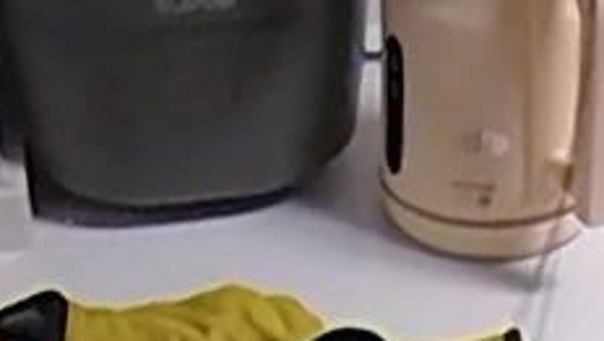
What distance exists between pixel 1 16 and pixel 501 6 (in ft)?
1.179

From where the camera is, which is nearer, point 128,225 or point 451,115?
point 451,115

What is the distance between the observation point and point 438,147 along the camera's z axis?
3.361ft

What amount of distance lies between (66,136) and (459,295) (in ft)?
1.166

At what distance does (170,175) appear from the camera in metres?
1.161

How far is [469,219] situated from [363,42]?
18.9 centimetres

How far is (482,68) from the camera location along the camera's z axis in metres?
0.988

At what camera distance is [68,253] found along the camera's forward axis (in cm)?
113.2

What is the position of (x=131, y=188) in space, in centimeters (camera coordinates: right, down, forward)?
(-12.5, 1.3, 114.8)

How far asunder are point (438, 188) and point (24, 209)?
0.970 ft

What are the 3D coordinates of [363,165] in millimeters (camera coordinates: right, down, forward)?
(45, -4, 1145)

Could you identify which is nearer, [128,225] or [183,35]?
[183,35]

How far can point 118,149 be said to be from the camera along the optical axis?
1.138 m

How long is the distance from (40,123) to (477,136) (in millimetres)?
317

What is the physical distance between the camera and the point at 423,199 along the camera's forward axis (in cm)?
104.6

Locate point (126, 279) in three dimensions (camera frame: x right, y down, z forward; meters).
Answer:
(-0.131, 0.082, 1.172)

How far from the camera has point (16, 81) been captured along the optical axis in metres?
1.110

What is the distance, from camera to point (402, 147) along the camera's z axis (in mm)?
1069

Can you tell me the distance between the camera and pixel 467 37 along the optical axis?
98.4 centimetres

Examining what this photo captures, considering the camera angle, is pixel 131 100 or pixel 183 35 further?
pixel 131 100

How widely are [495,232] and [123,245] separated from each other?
0.275 m
